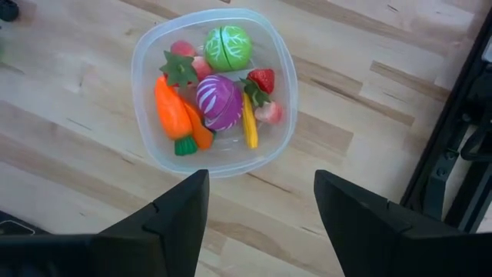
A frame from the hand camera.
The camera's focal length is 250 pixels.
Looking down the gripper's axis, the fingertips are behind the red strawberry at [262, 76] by 18 centimeters.
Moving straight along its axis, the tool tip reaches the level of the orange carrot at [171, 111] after 16 centimeters.
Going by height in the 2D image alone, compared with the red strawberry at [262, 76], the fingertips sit lower.
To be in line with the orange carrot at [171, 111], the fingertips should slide 9 centimeters left.
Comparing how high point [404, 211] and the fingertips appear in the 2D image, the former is lower.
